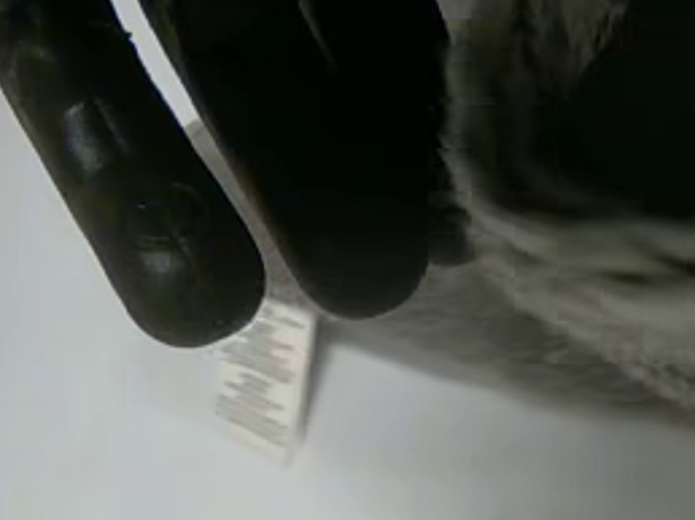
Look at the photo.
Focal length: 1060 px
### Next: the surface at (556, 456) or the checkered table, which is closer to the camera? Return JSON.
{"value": null}

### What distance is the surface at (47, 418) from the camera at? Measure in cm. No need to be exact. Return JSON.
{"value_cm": 44}

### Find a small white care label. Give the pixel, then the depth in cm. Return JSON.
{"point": [268, 383], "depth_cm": 33}

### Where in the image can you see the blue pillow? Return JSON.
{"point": null}

